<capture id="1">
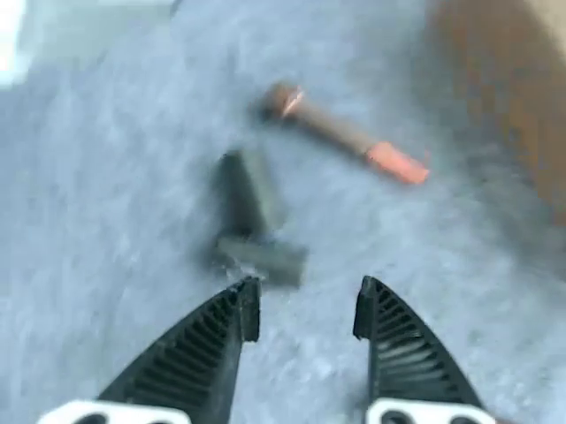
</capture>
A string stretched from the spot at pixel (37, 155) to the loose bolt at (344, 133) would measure 12.5 cm.
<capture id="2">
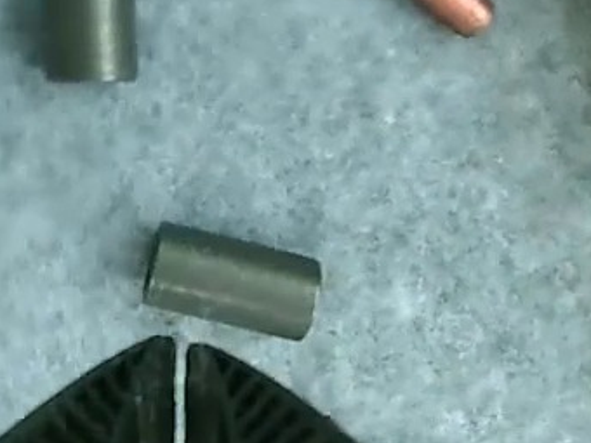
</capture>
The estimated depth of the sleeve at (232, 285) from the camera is 15.2 cm.
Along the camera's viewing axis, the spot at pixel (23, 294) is 16.1 cm out.
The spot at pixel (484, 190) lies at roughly 17.5 cm from the camera.
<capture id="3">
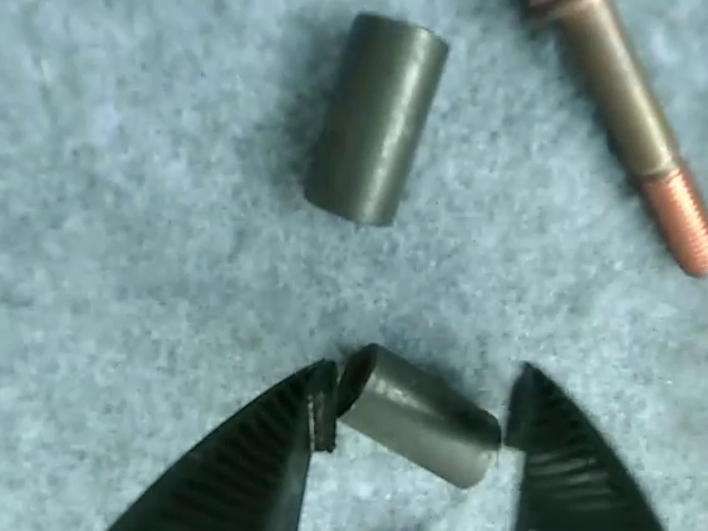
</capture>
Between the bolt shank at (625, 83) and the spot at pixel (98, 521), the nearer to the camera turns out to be the bolt shank at (625, 83).
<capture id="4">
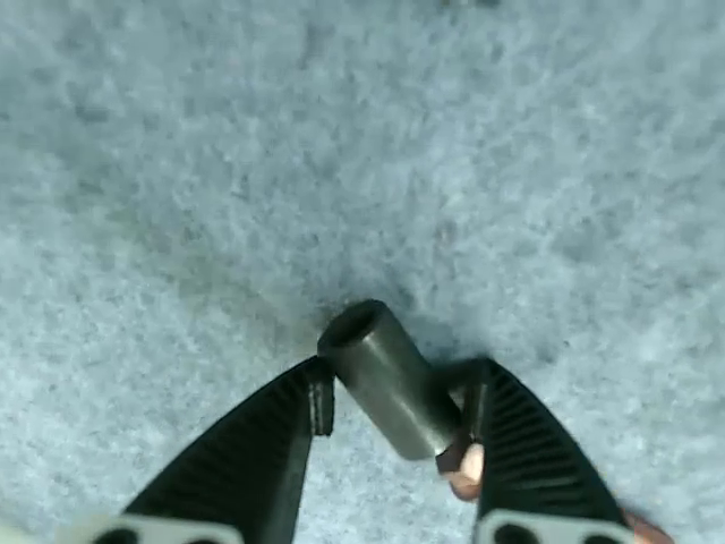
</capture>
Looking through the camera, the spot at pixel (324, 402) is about 10.9 cm away.
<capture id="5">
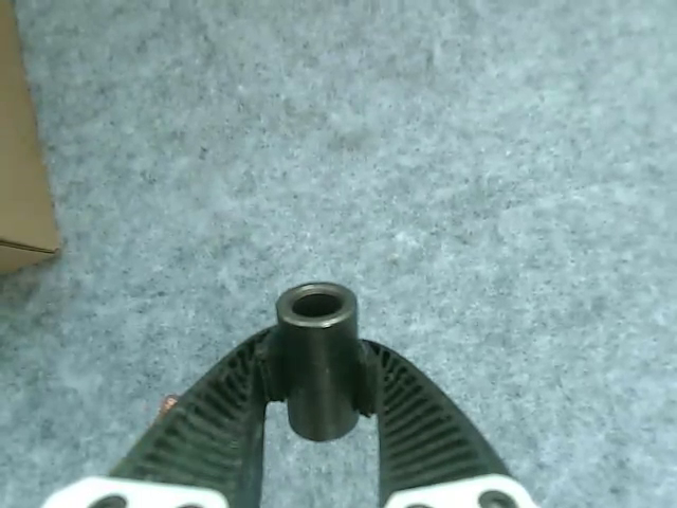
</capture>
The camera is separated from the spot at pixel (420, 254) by 16.3 cm.
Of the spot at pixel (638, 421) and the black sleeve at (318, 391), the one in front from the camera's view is the black sleeve at (318, 391).
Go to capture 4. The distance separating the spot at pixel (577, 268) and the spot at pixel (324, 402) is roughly 5.9 cm.
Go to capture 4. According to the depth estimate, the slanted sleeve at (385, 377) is 10.4 cm from the camera.
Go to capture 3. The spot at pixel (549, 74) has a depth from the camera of 11.1 cm.
